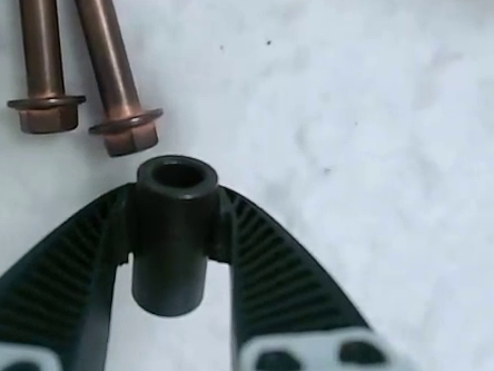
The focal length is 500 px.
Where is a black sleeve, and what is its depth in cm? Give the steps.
Pixel: (175, 246)
Edges: (179, 316), (184, 157)
Size in pixels = √((184 − 179)² + (316 − 157)²) = 159 px
Physical size ≈ 4.0 cm
Depth = focal length × physical size ÷ size in pixels = 500 × 4.0 ÷ 159 = 12.6 cm
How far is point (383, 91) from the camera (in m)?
0.147
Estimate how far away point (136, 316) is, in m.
0.157
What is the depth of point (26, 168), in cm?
15.0
